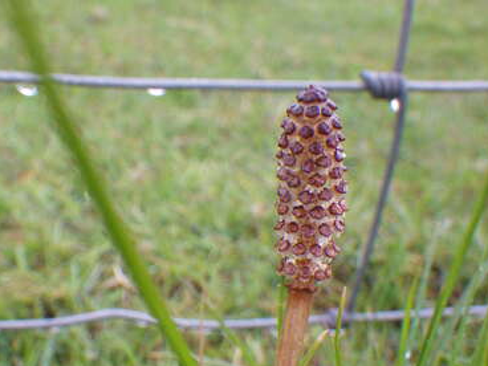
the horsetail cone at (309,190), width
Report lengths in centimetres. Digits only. 1.0
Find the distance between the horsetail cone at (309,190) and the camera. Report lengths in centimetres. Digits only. 13.0
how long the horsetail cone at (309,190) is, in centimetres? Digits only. 3.0
